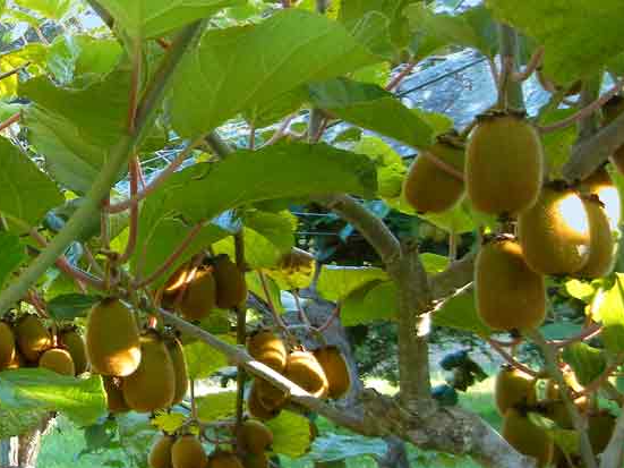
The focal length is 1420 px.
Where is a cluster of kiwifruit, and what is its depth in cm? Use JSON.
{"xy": [557, 411], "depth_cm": 129.8}
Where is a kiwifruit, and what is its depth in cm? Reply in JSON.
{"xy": [503, 164], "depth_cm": 97.1}
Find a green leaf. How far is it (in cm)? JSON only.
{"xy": [259, 179], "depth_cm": 98.2}
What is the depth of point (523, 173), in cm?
97.5
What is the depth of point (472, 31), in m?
1.079
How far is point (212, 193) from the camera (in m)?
1.001
